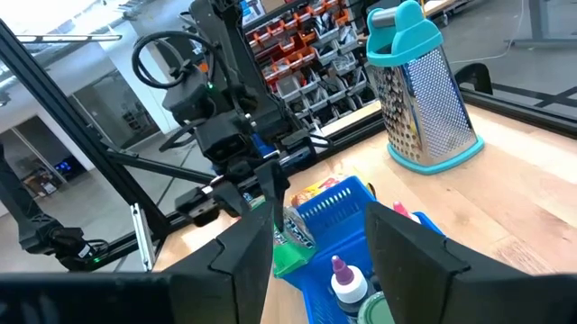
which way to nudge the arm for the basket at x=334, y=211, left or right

Easy: right.

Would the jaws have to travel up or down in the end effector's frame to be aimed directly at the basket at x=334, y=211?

The gripper should go down.

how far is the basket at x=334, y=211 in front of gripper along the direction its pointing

That'd be 0.278 m.

